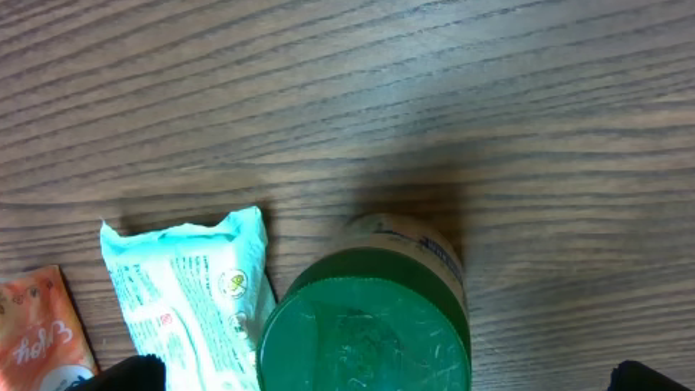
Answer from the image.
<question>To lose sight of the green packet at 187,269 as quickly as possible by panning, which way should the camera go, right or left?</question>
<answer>right</answer>
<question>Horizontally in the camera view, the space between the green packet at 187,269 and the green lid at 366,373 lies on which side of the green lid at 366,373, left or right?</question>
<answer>left</answer>
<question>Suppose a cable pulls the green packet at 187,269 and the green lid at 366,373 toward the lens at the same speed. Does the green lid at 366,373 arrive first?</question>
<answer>yes</answer>
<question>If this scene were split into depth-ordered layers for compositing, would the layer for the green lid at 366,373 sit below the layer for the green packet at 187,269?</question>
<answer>no</answer>
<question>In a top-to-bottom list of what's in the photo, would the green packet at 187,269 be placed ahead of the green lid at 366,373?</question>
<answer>yes</answer>
